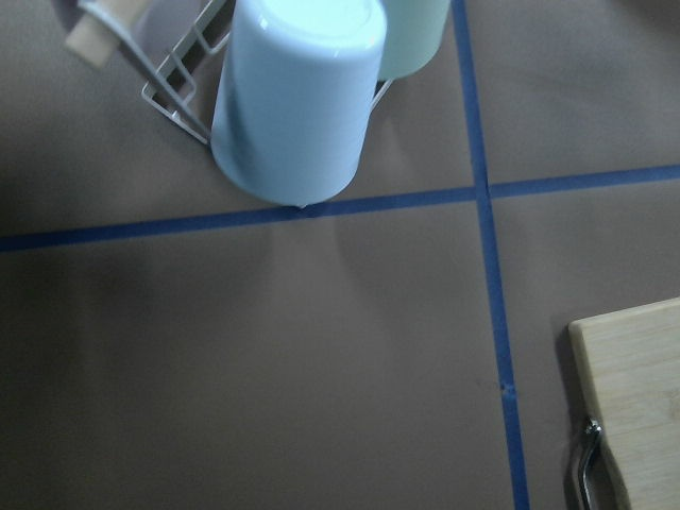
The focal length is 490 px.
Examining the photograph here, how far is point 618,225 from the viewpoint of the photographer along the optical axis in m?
0.34

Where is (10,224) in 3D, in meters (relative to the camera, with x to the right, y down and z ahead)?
(-0.221, -0.022, 0.329)

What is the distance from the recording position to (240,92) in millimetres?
198

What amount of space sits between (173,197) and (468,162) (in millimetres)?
202

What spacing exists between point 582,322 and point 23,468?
37.5cm

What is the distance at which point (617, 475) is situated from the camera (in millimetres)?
313

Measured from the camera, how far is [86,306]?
326 millimetres

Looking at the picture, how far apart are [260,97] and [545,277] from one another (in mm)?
233

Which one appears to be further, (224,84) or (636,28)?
(636,28)

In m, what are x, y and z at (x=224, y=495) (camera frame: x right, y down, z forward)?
(-0.075, 0.154, 0.319)

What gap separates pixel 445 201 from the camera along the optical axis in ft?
1.10

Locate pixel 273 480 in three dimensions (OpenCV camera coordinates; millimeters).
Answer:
(-43, 145, 320)

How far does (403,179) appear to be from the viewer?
337mm

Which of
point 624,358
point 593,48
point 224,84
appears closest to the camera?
point 224,84

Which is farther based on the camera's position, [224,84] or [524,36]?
[524,36]

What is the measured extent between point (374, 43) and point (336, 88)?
0.02 m

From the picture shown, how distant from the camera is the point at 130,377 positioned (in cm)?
32.3

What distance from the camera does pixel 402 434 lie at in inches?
12.77

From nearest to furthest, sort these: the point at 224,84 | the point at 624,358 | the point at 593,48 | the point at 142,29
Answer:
the point at 224,84, the point at 142,29, the point at 624,358, the point at 593,48

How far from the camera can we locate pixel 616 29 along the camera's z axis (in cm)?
34.4

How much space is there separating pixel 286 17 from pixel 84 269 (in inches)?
9.18

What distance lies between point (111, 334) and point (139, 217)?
0.08 metres
